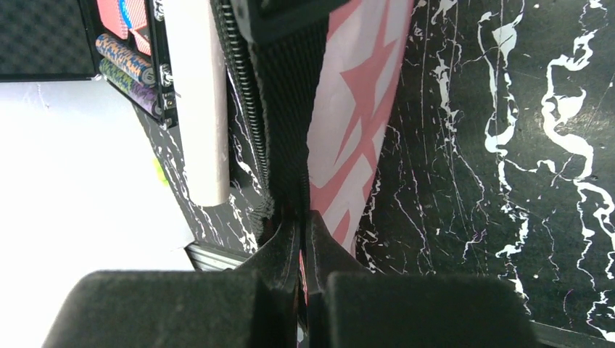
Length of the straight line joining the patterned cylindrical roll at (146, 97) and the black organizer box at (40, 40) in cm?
About 21.9 centimeters.
